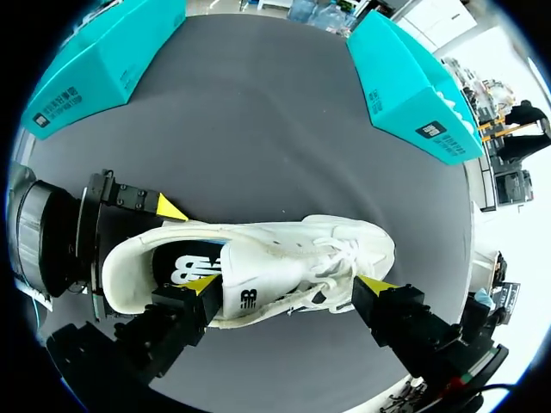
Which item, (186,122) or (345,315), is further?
(345,315)

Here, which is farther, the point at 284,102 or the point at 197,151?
the point at 284,102

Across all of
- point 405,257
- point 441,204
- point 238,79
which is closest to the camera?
point 238,79

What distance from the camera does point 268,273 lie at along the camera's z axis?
0.351 ft

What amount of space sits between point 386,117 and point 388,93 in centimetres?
4.5

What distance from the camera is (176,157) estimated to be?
0.178 metres

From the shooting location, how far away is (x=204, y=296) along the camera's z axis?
81 millimetres

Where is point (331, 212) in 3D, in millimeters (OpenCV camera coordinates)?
(55, 0, 230)

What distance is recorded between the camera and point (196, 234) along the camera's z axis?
0.349 ft

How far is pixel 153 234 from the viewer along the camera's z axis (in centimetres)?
9.4

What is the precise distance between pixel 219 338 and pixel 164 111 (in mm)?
305

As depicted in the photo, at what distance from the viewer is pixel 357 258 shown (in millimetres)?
157

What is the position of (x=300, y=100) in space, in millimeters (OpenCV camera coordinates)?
(17, -166, 232)

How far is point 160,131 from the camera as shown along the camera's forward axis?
171 millimetres

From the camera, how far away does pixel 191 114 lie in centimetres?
18.5

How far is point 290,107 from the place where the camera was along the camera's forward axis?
226 mm

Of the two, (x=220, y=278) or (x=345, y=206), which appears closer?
(x=220, y=278)

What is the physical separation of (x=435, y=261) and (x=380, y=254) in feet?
0.930

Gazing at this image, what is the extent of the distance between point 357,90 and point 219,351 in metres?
0.482

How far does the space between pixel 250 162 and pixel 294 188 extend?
0.061m

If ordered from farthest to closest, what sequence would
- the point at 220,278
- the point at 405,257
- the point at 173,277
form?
the point at 405,257 > the point at 173,277 > the point at 220,278

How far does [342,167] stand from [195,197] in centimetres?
19.3

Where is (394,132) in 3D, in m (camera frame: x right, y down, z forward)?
(0.202, -0.151, 0.281)
